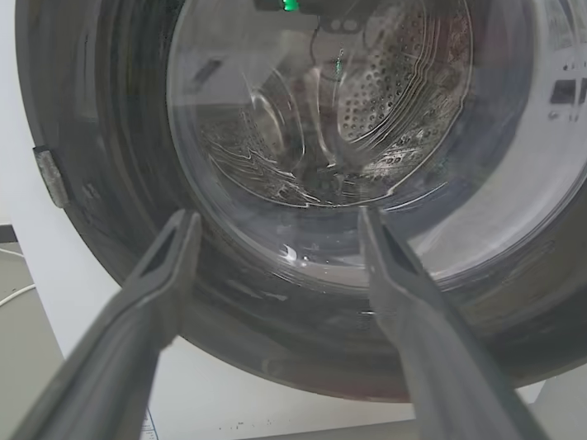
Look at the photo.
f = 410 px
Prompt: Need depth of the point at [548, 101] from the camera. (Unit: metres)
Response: 0.359

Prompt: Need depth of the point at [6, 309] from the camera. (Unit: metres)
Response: 0.809

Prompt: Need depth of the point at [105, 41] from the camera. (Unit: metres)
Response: 0.267

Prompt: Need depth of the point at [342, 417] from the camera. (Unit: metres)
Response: 0.553

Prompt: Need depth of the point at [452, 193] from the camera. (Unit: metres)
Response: 0.415

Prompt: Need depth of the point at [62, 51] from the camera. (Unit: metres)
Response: 0.261

